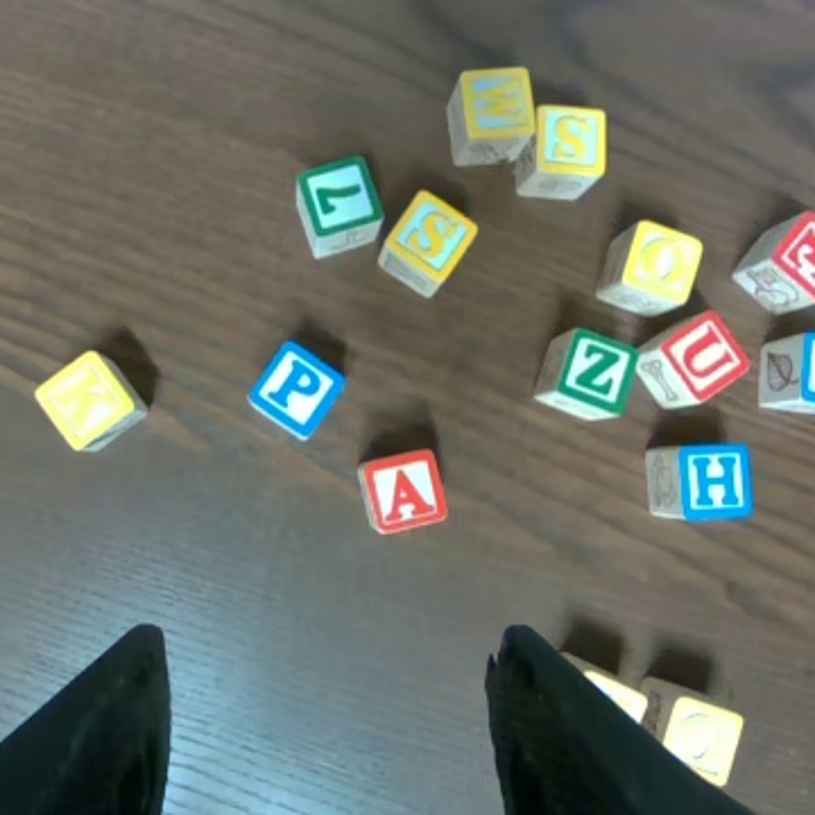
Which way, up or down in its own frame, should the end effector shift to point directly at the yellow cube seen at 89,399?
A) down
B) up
A
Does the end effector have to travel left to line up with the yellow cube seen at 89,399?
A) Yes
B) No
A
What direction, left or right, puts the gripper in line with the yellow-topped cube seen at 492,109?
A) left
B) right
B
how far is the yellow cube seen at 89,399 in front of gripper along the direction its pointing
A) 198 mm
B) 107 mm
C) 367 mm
A
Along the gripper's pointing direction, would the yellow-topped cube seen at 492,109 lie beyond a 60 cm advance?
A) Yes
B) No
B
